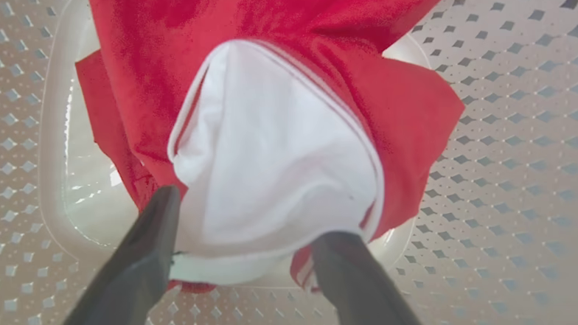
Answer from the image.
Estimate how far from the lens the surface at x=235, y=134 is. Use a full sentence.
The surface at x=235, y=134 lies at roughly 0.129 m from the camera.
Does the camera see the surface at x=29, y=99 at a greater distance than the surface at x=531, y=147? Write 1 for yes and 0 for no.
0
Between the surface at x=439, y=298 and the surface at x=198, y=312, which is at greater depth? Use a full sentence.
Looking at the surface at x=439, y=298 and the surface at x=198, y=312, the one further back is the surface at x=439, y=298.
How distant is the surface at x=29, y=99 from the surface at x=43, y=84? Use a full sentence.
The actual distance between the surface at x=43, y=84 and the surface at x=29, y=99 is close to 0.013 m.
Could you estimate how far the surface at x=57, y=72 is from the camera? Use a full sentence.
The surface at x=57, y=72 lies at roughly 0.187 m from the camera.
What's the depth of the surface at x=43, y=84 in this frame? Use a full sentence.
The estimated depth of the surface at x=43, y=84 from the camera is 0.181 m.
